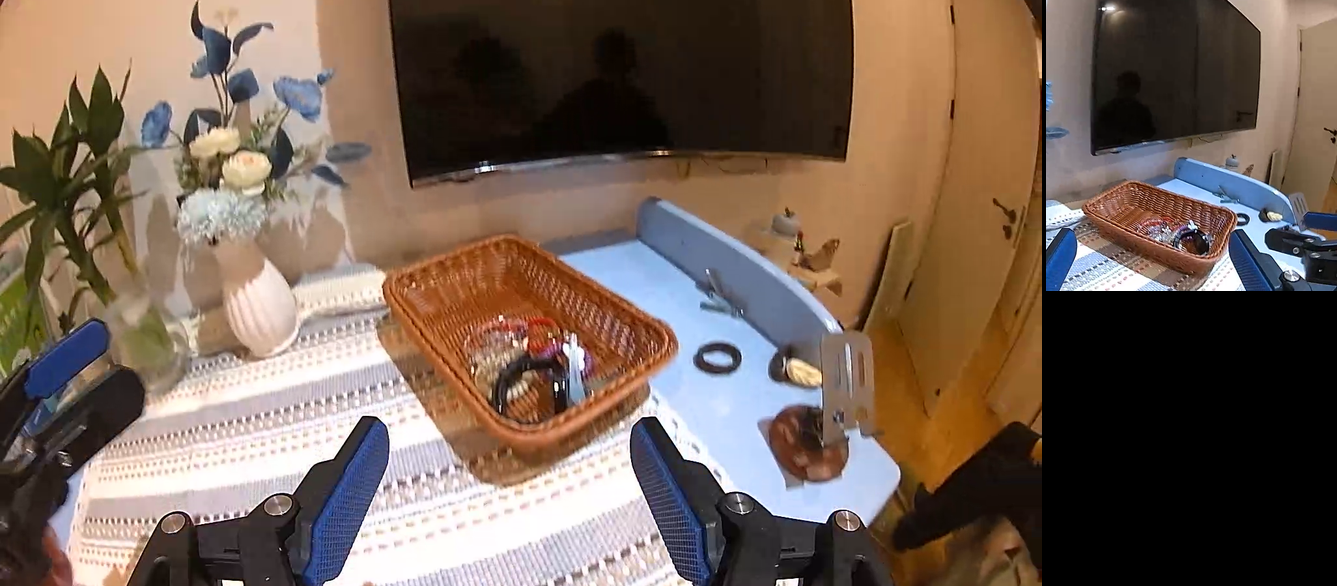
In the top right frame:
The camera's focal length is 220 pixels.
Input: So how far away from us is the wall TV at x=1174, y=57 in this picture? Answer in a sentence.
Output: The wall TV at x=1174, y=57 appears at a camera distance of 56.4 cm.
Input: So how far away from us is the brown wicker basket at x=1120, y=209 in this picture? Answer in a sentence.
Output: The brown wicker basket at x=1120, y=209 appears at a camera distance of 49.2 cm.
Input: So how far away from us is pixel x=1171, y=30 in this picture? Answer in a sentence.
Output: Pixel x=1171, y=30 appears at a camera distance of 53.5 cm.
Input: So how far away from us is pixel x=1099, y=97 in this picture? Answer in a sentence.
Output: Pixel x=1099, y=97 appears at a camera distance of 40.6 cm.
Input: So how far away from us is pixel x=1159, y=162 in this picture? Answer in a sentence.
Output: Pixel x=1159, y=162 appears at a camera distance of 76.1 cm.
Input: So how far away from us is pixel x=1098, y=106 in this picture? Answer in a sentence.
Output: Pixel x=1098, y=106 appears at a camera distance of 40.8 cm.
